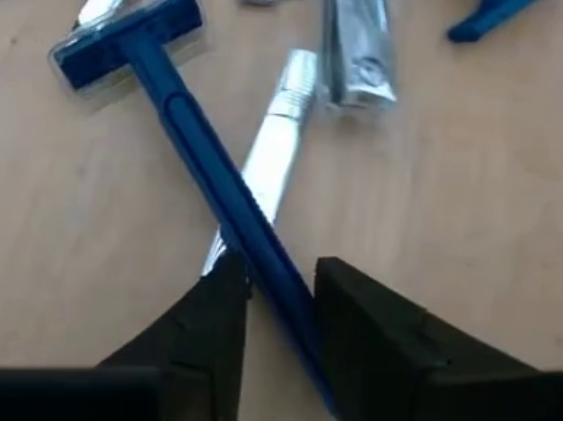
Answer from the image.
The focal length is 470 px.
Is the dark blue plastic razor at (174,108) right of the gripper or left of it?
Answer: Left
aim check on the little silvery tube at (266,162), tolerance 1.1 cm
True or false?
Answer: False
